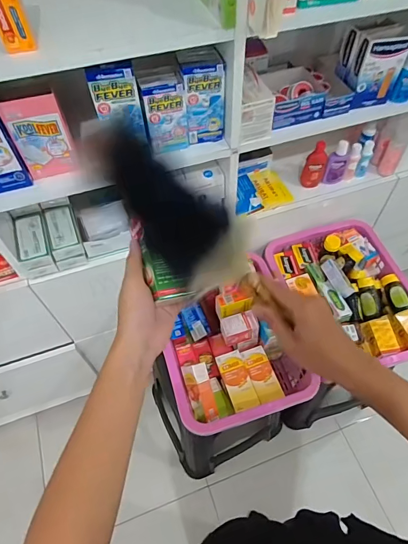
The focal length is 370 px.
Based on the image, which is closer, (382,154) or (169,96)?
(169,96)

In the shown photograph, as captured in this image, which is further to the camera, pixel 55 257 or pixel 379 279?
pixel 379 279

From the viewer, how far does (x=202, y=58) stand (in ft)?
2.294

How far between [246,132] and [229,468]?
3.379ft

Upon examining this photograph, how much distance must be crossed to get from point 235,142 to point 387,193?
550mm

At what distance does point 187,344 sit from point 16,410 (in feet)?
2.701

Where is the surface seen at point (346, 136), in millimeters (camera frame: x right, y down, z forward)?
(398, -377, 1026)

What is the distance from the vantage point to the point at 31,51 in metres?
0.552

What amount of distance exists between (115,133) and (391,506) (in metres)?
1.335

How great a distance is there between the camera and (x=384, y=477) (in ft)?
3.748

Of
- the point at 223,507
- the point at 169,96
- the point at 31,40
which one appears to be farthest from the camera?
the point at 223,507

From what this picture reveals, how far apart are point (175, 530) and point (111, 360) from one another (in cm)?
104.1

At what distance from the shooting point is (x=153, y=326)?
380 millimetres

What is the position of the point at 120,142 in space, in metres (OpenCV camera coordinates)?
(-0.078, -0.120, 0.357)

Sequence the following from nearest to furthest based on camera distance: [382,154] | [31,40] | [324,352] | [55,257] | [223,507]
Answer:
[324,352] → [31,40] → [55,257] → [382,154] → [223,507]

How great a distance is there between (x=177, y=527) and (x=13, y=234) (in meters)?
0.970

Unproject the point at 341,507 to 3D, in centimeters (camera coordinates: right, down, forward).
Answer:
(44.5, 76.0, 115.7)

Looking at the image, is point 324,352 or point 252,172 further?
point 252,172

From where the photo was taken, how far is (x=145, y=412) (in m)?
1.265

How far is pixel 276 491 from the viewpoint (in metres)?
1.191

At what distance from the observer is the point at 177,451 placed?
120.7 centimetres

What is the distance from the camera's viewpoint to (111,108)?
638mm

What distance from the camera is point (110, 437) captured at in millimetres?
330
